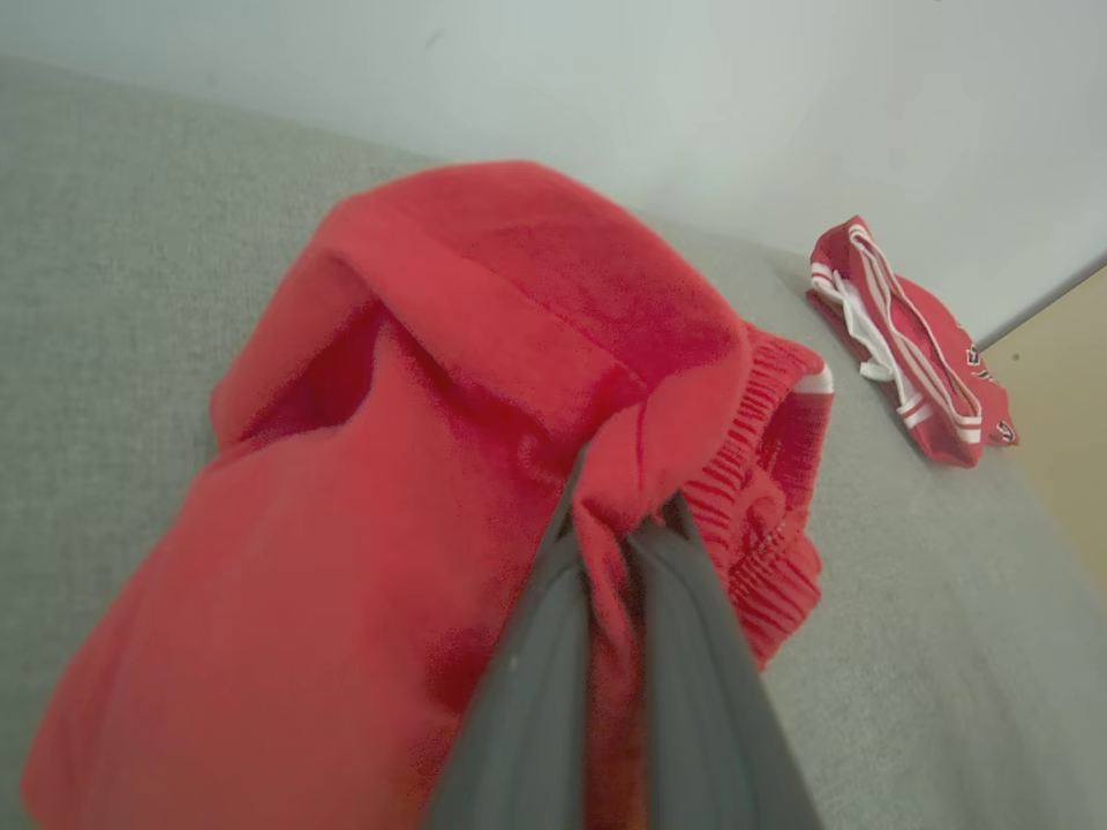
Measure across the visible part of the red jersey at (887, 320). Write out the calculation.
True size ≈ 18.4 cm
Endpoints: (822, 236), (986, 446)
Size in the image = √((986 − 822)² + (446 − 236)²) = 266 px
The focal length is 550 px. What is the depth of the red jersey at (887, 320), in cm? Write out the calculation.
Distance from the camera = focal length × true size ÷ size in the image = 550 × 18.4 ÷ 266 = 38.0 cm
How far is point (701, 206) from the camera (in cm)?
57.6
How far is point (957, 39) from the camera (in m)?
0.51
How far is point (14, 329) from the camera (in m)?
0.13
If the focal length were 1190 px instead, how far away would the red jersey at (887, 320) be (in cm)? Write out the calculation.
Distance from the camera = focal length × true size ÷ size in the image = 1190 × 18.4 ÷ 266 = 82.3 cm
